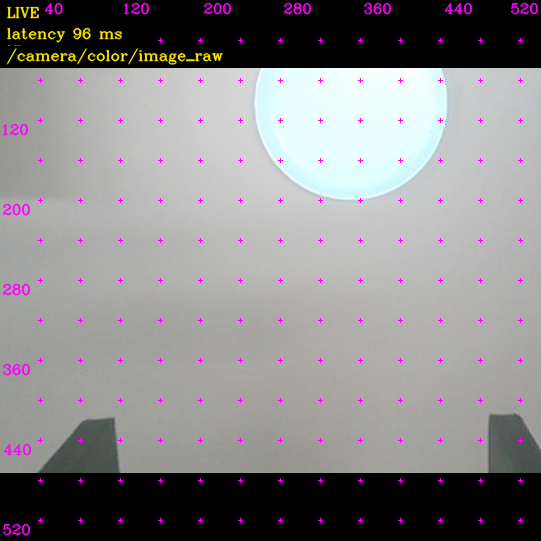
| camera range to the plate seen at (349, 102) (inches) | 23.6 |
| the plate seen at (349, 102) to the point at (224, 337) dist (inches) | 10.8 |
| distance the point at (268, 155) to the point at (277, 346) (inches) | 7.9 |
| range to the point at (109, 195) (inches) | 26.0 |
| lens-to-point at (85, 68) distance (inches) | 24.8 |
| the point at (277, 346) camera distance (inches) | 26.6 |
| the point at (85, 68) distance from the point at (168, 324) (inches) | 10.8 |
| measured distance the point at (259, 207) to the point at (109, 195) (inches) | 6.1 |
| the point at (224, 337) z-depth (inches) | 26.8 |
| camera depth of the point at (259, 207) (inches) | 25.3 |
